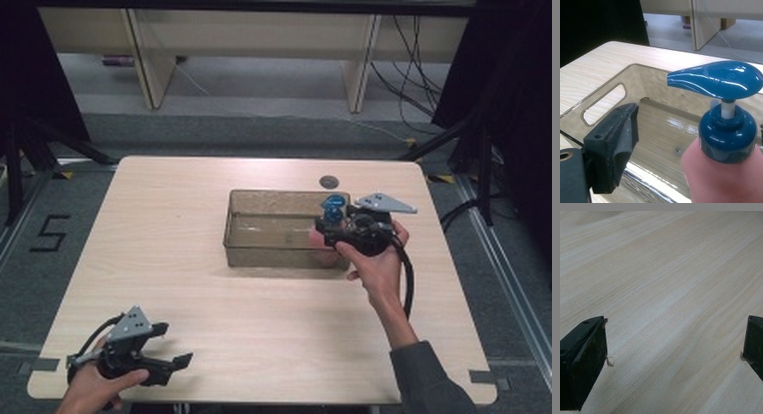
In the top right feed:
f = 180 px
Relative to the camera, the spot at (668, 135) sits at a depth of 11.2 inches.
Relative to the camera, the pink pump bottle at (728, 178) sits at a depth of 4.5 inches.
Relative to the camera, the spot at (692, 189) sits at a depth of 5.5 inches.
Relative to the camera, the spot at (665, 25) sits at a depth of 93.1 inches.
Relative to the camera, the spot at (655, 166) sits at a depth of 9.8 inches.
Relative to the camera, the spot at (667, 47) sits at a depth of 75.8 inches.
